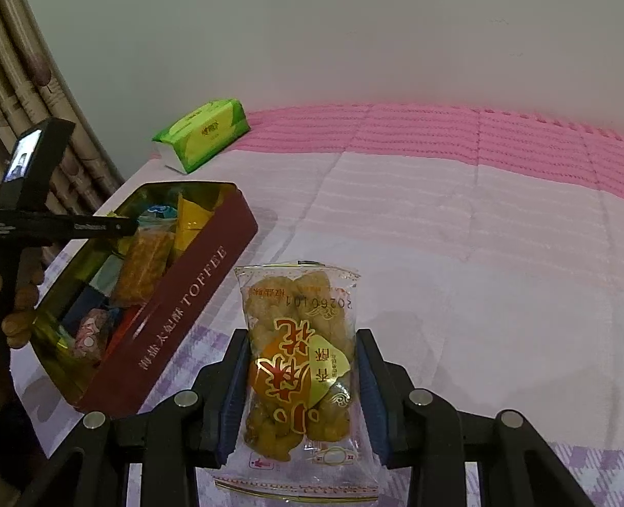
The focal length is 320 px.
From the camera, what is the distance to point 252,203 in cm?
34.1

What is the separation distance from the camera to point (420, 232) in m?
0.252

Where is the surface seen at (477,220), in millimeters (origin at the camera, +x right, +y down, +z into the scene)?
(141, -28, 244)

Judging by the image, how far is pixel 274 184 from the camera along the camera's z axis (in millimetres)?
357

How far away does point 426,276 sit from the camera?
0.729 feet

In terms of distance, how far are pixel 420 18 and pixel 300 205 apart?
303 millimetres

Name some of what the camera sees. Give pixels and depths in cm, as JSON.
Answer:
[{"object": "fried-snack packet", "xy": [298, 361], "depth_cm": 10.3}]

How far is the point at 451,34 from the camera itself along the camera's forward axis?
12.21 inches

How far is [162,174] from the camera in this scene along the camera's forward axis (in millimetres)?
481

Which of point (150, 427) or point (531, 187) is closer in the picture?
point (150, 427)

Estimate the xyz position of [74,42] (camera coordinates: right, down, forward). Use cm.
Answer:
(-65.6, -59.7, 53.8)

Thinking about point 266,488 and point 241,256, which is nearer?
point 266,488

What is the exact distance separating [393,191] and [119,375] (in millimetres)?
285

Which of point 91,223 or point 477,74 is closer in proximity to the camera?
point 91,223

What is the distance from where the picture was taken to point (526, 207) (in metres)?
0.238

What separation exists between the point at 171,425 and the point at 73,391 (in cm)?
21.2

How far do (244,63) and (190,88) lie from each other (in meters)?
0.161

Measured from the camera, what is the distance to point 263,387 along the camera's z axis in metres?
0.098
